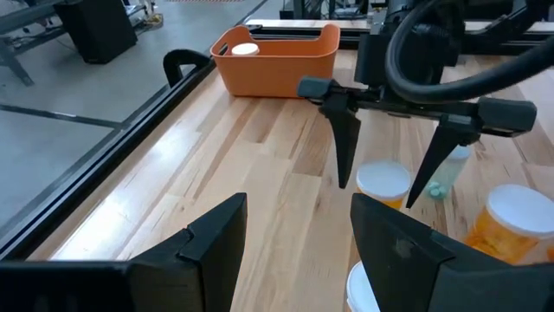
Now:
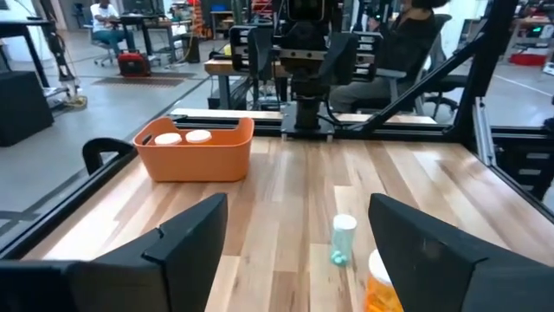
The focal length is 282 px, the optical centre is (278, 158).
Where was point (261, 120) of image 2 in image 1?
[345, 30]
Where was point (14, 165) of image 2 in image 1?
[111, 81]
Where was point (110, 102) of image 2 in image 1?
[184, 19]
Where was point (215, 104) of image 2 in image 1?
[287, 17]
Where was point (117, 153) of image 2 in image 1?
[195, 66]
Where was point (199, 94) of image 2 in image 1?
[270, 8]
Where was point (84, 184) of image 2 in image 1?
[166, 97]
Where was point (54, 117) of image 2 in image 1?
[137, 35]
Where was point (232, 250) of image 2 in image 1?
[314, 170]
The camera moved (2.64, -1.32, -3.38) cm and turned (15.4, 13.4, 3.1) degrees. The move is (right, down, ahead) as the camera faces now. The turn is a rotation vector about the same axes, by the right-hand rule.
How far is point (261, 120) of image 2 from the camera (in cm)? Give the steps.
Match in image 1: (345, 30)
Lens distortion: small
With the camera's turn undone = (345, 30) rotated by (-15.4, -13.4, -3.1) degrees = (271, 114)
Shift in x = 271 - 261 = 10 px
Pixels from centre = 271 - 278 = -7 px
Depth = (focal length × move right - pixels from centre × move ahead) / shift = (282 × 2.64 - (-7) × (-3.38)) / 10 = (744.48 - 23.66) / 10 = 720.82 / 10 = 72.1 cm
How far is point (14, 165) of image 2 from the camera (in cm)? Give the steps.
Match in image 1: (111, 81)
Lens distortion: small
With the camera's turn undone = (111, 81) rotated by (-15.4, -13.4, -3.1) degrees = (11, 164)
Shift in x = 11 - 14 = -3 px, too small to triangulate
Depth by eye ≈ 221.1 cm
